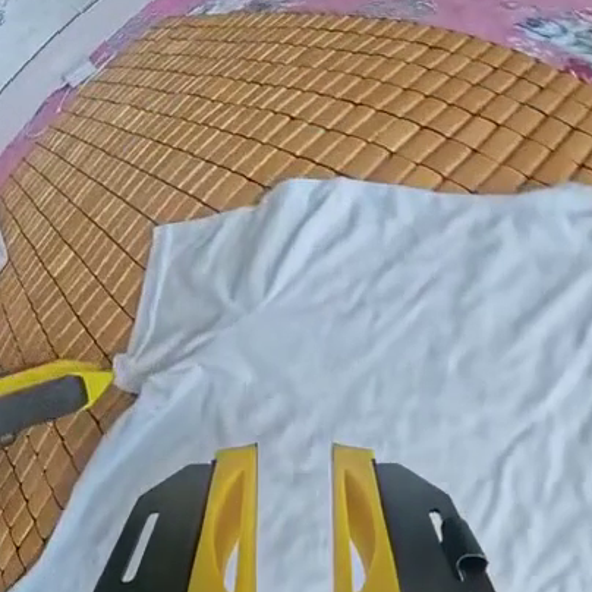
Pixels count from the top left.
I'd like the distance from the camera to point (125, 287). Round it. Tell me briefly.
39 cm.
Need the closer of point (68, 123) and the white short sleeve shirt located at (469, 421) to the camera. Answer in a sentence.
The white short sleeve shirt located at (469, 421) is nearer.
